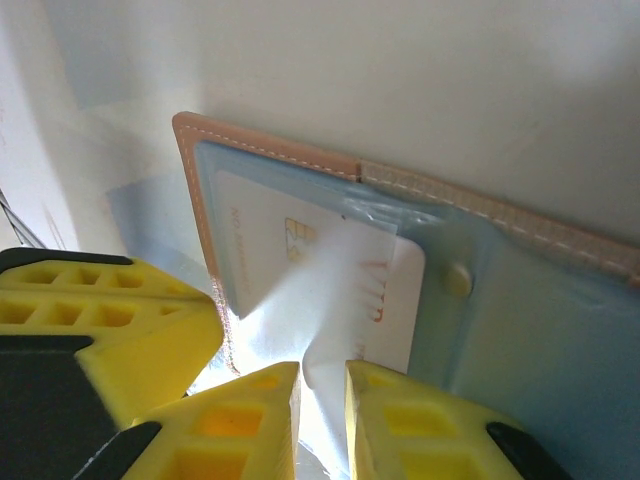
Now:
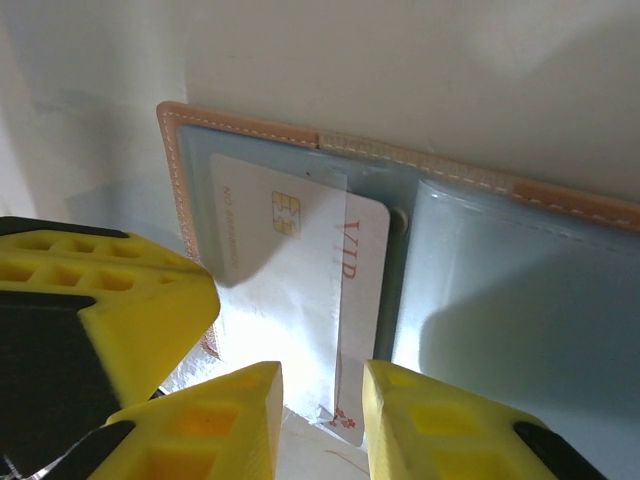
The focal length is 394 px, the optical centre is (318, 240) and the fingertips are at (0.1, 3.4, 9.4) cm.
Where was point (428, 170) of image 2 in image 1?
[505, 225]
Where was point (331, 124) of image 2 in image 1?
[379, 154]
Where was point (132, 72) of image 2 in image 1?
[149, 78]
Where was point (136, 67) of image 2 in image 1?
[153, 73]
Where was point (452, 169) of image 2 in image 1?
[541, 228]
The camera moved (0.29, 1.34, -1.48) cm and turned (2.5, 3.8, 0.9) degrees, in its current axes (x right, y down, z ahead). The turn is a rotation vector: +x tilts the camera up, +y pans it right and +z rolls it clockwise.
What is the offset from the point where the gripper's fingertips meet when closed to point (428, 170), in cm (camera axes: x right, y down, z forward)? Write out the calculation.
Match in image 1: (505, 225)
Lens distortion: small
Without the rotation = (505, 225) rotated by (-2.5, -3.8, -0.9) degrees = (474, 240)
Parallax in y = 240 - 170 = 70 px
Pixels from centre = 240 - 240 = 0 px
Depth = (focal length · move down - pixels from centre · move ahead) / parallax = (394 · 1.34 - 0 · (-1.48)) / 70 = (527.96 - 0) / 70 = 527.96 / 70 = 7.5 cm
Right of the camera = (x - centre x) · depth / focal length = (428 - 318) · 7.5 / 394 = 2.1 cm
Down from the camera = (y - centre y) · depth / focal length = (170 - 240) · 7.5 / 394 = -1.3 cm
From the fingertips = (right, down, depth) - fingertips = (2.1, -1.3, 7.5) - (0.1, 3.4, 9.4) = (2.0, -4.7, -1.9) cm
Would closing now pinch that exact spot? no
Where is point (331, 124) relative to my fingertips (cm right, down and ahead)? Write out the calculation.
Match in image 1: (379, 154)
Lens distortion: small
Without the rotation = (379, 154) rotated by (-2.5, -3.8, -0.9) degrees = (351, 172)
Parallax in y = 172 - 124 = 48 px
Pixels from centre = 172 - 240 = -68 px
Depth = (focal length · move down - pixels from centre · move ahead) / parallax = (394 · 1.34 - (-68) · (-1.48)) / 48 = (527.96 - 100.64) / 48 = 427.32 / 48 = 8.9 cm
Right of the camera = (x - centre x) · depth / focal length = (331 - 318) · 8.9 / 394 = 0.3 cm
Down from the camera = (y - centre y) · depth / focal length = (124 - 240) · 8.9 / 394 = -2.6 cm
From the fingertips = (right, down, depth) - fingertips = (0.3, -2.6, 8.9) - (0.1, 3.4, 9.4) = (0.2, -6.0, -0.5) cm
Would closing now pinch that exact spot? no
